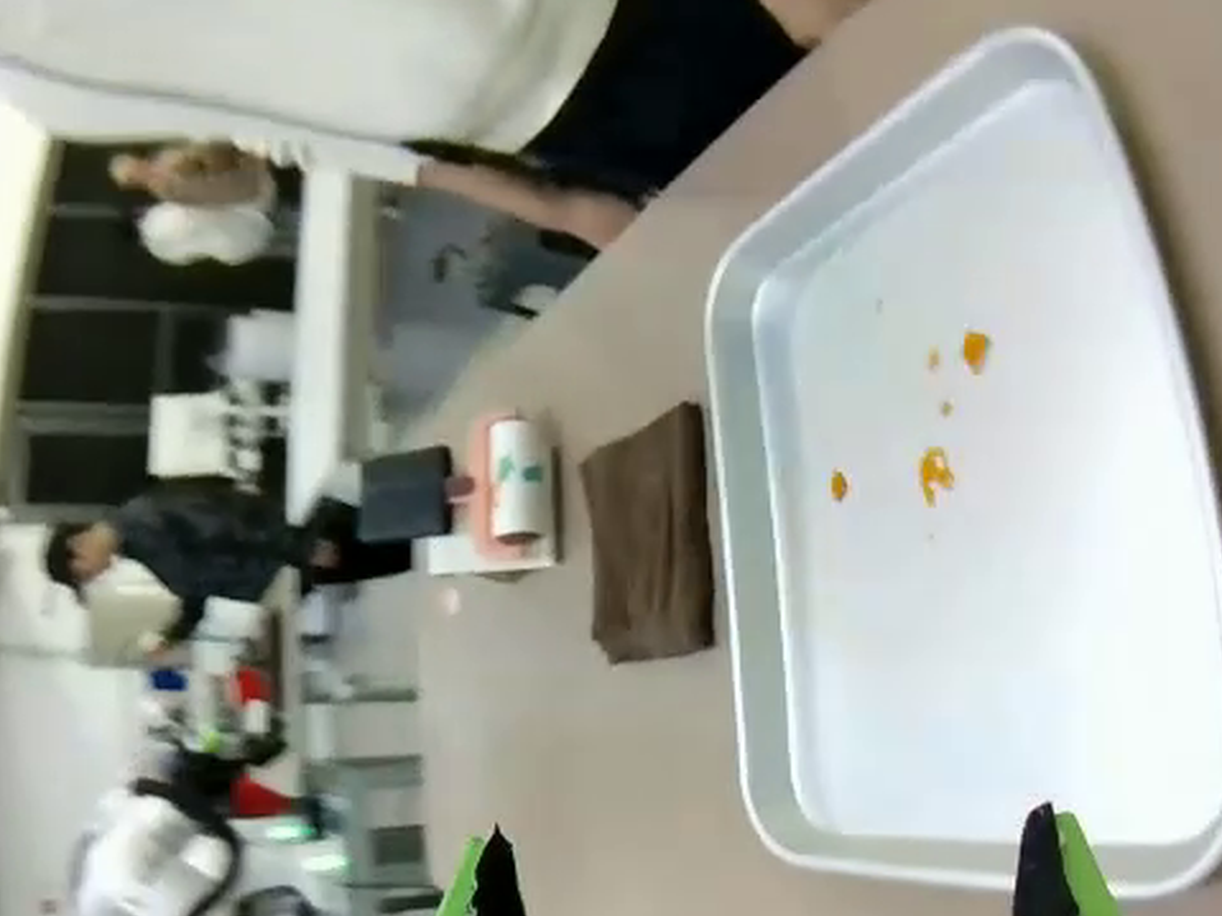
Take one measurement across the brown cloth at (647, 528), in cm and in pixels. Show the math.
Physical size ~ 16.0 cm
Endpoints: (641, 430), (656, 656)
Size in pixels = sqrt((656 - 641)**2 + (656 - 430)**2) = 226 px
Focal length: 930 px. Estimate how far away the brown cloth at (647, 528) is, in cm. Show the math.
Depth = focal length * physical size / size in pixels = 930 * 16.0 / 226 = 65.8 cm
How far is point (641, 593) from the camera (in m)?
0.650
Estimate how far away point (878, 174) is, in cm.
42.9
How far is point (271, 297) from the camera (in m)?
6.510
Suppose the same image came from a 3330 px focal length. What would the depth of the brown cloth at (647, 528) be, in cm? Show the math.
Depth = focal length * physical size / size in pixels = 3330 * 16.0 / 226 = 235.8 cm
